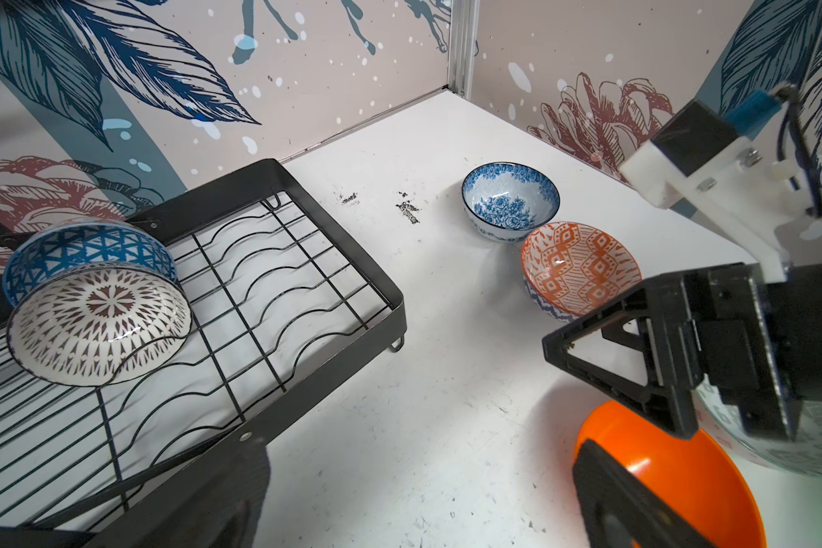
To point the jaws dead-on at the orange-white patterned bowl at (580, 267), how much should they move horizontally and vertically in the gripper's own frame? 19.2 centimeters right; 7.0 centimeters down
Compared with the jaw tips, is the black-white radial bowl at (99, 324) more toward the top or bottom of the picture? Top
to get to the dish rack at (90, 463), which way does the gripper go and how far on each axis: 26.2 centimeters left; 15.3 centimeters down; 10.5 centimeters forward
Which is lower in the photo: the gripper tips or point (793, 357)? The gripper tips
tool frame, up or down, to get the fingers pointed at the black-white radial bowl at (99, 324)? Down
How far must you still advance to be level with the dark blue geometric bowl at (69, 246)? 18.9 centimeters
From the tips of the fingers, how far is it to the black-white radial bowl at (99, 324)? 36.8 centimeters
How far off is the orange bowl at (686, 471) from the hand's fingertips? 27.0 centimeters
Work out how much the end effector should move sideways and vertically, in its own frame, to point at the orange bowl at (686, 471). 20.8 centimeters right; 14.7 centimeters down
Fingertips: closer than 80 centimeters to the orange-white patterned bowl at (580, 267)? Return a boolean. True
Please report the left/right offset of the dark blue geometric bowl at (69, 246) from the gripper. 29.0 centimeters left
